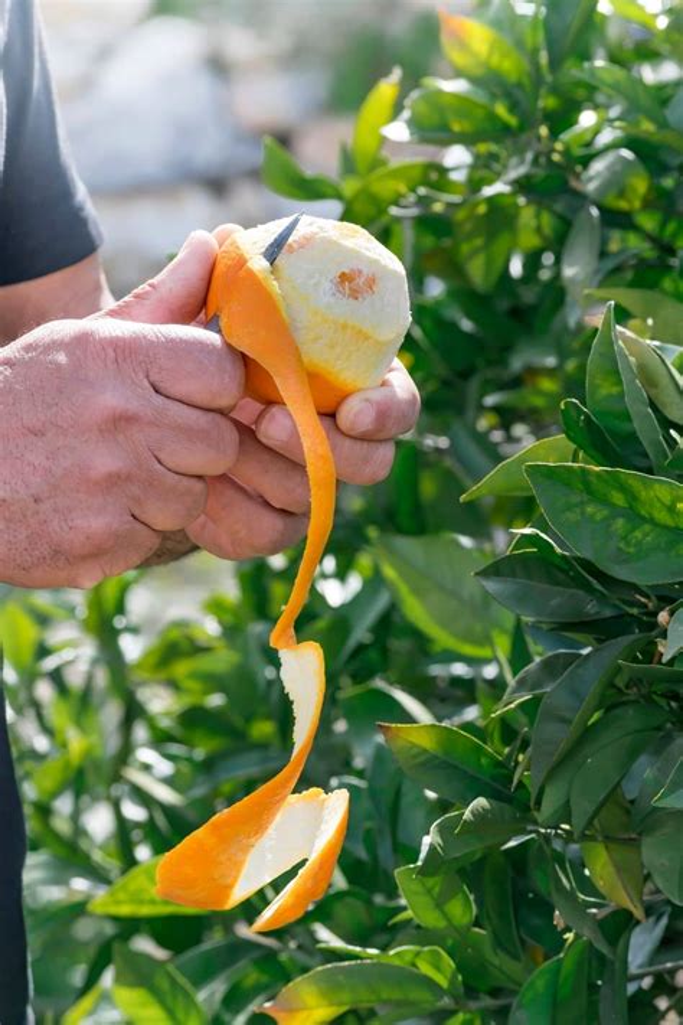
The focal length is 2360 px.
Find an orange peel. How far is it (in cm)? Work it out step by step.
Pixel: (307, 391)
Opposite edges: (261, 927), (307, 218)
Apparent size = √((307 − 261)² + (927 − 218)²) = 710 px
Physical size ≈ 28.2 cm
Depth = focal length × physical size ÷ apparent size = 2360 × 28.2 ÷ 710 = 93.7 cm
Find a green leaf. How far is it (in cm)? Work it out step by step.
Pixel: (572, 705)
Opposite edges: (532, 789), (617, 637)
Apparent size = √((617 − 532)² + (789 − 637)²) = 174 px
Physical size ≈ 6.7 cm
Depth = focal length × physical size ÷ apparent size = 2360 × 6.7 ÷ 174 = 90.9 cm
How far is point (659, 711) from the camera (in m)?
0.925
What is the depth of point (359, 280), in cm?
95.7
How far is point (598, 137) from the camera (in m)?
1.195
